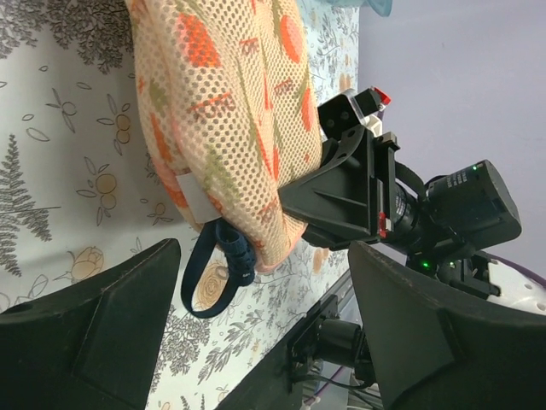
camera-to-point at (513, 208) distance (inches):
11.2
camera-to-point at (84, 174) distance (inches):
6.7
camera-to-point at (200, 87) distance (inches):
4.9
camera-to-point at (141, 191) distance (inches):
8.0
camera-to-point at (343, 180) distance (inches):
10.5
